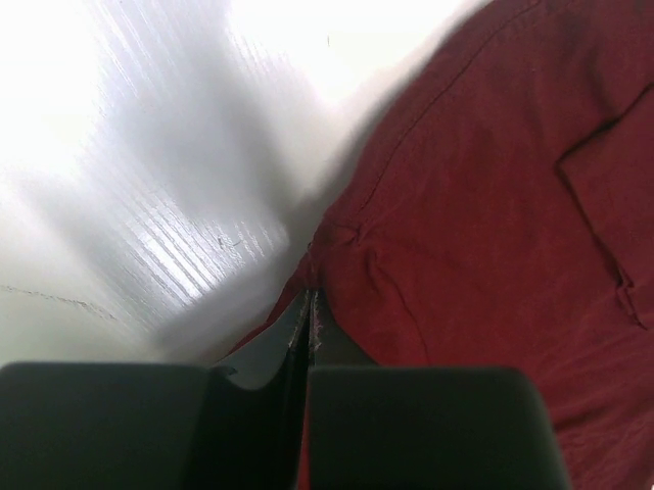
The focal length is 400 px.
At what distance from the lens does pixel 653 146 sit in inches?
7.27

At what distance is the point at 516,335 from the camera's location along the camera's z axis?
0.779 ft

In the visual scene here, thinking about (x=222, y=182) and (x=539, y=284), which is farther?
(x=539, y=284)

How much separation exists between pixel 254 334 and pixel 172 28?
0.392 ft

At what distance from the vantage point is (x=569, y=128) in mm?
171

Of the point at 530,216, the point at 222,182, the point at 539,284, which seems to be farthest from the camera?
the point at 539,284

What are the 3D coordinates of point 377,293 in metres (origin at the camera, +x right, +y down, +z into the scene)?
(0.024, 0.021, 0.191)

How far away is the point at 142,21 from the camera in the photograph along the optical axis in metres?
0.109

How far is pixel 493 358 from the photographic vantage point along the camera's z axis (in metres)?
0.243

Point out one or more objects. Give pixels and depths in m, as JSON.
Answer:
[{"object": "maroon cloth", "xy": [429, 204], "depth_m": 0.174}]

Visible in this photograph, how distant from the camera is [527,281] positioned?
217mm

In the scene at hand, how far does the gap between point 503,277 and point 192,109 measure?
171 millimetres

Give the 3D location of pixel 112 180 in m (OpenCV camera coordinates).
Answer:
(-0.069, -0.022, 0.128)

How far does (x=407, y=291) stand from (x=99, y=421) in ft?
0.578

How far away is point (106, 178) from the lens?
127mm

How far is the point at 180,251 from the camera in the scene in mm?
148

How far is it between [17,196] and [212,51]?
7.5cm

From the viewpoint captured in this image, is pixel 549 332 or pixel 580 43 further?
pixel 549 332
